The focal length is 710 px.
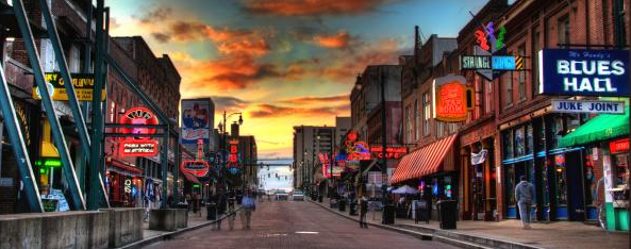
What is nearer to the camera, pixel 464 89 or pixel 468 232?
pixel 468 232

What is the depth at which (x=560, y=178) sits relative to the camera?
2512cm

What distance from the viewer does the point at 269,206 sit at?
77.4 meters

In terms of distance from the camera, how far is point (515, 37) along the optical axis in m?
29.3

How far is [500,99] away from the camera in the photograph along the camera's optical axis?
3098 centimetres

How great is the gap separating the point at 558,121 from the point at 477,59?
436 centimetres

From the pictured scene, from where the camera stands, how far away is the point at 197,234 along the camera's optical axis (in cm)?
2622

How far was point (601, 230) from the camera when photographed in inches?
809

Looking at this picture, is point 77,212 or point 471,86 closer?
point 77,212

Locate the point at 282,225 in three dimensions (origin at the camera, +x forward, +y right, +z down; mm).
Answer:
(33435, -1552, 4733)

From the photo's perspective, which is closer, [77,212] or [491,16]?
[77,212]

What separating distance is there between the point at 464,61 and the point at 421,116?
961 inches

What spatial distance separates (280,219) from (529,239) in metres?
23.9

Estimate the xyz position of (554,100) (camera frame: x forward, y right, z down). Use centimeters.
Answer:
(1569, 529, -53)

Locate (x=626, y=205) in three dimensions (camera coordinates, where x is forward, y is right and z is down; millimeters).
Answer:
(19117, 8365, 2191)

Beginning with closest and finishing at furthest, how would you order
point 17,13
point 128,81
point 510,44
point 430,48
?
point 17,13 → point 128,81 → point 510,44 → point 430,48

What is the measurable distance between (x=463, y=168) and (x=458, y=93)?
6441 millimetres

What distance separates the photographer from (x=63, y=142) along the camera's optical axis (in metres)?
15.5

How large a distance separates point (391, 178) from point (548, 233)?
110ft

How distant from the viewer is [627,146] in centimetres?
1896

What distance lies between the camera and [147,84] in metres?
50.9

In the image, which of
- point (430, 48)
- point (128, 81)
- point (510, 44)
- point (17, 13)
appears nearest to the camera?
point (17, 13)

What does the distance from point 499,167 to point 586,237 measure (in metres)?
13.3
